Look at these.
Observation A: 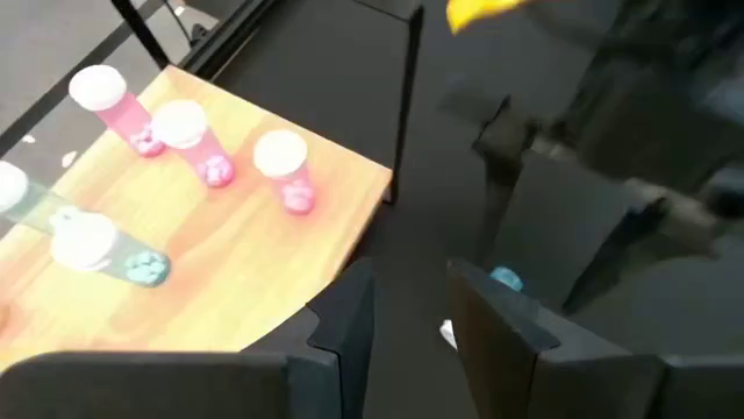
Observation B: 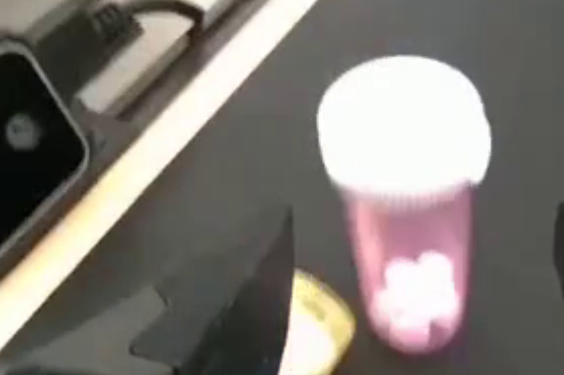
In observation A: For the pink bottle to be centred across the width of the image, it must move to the right.
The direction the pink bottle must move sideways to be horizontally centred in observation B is left.
